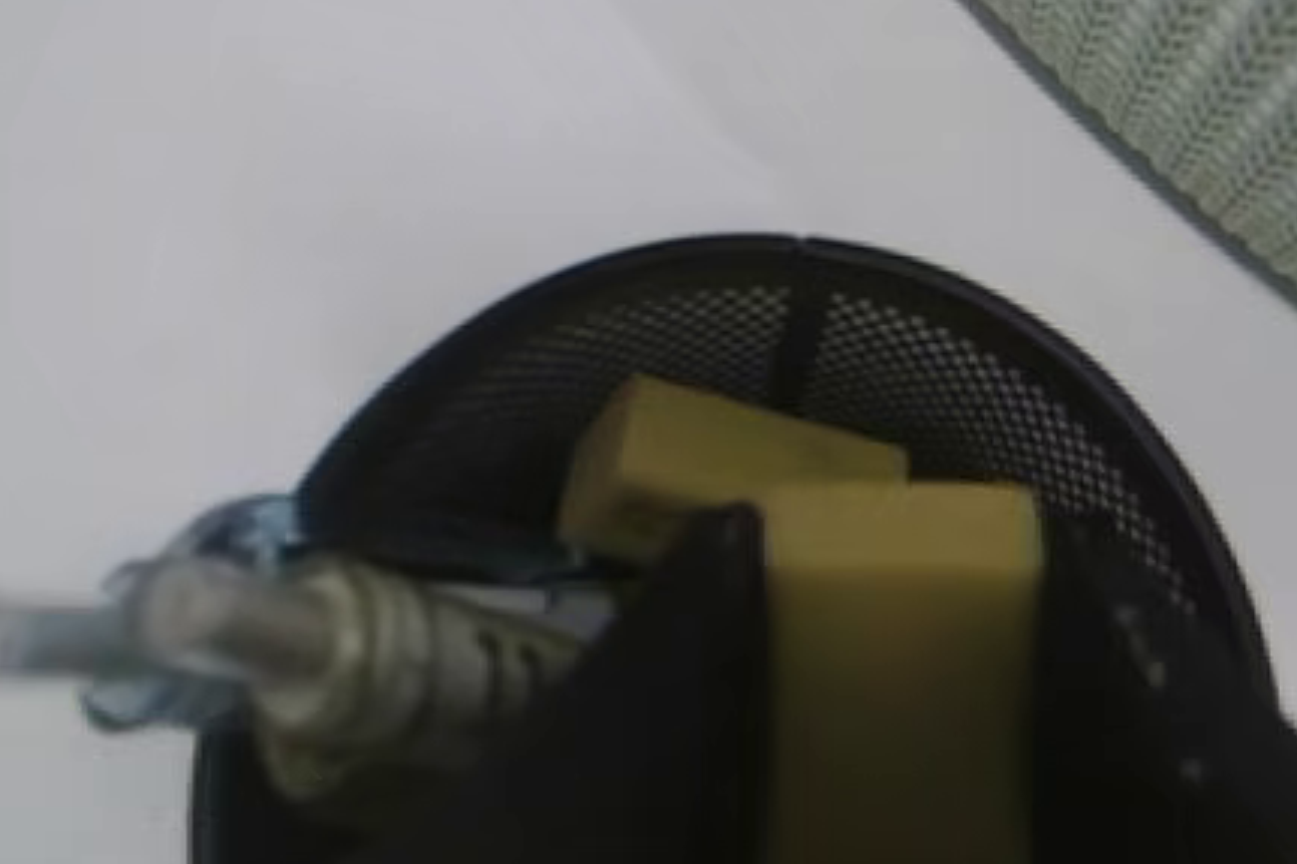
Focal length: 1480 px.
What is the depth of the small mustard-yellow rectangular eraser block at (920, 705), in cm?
10.5
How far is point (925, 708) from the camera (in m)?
0.106
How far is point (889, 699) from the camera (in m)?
0.106
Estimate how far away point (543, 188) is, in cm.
23.1
